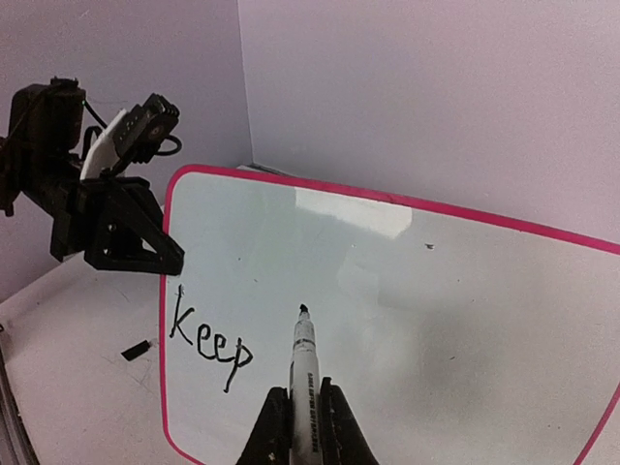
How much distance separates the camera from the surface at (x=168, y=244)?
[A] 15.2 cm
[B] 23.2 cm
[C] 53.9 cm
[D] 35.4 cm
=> B
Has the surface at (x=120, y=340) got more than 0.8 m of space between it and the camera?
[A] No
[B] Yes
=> A
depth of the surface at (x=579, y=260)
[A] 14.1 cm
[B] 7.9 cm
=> A
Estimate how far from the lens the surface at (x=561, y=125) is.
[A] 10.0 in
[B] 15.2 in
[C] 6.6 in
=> B
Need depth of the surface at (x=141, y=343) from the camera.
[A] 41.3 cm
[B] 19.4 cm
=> A
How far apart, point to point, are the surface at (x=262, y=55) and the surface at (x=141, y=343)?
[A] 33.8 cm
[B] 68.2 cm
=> B
